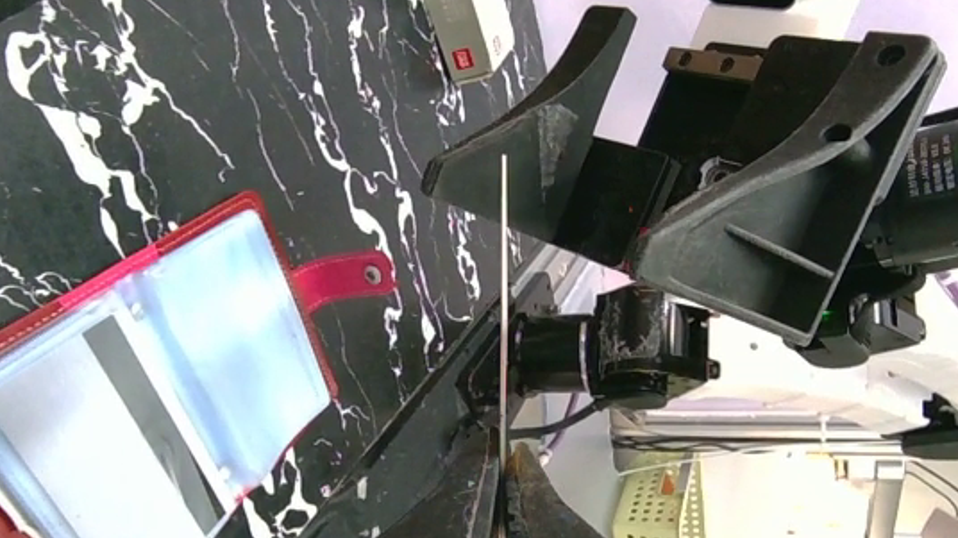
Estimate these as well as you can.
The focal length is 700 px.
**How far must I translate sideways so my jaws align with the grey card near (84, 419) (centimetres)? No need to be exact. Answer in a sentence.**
The left-right offset of the grey card near (84, 419) with respect to the end effector is 13 cm left.

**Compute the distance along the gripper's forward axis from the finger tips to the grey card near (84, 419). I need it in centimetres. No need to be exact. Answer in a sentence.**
The forward distance from the fingertips along the approach axis to the grey card near (84, 419) is 4 cm.

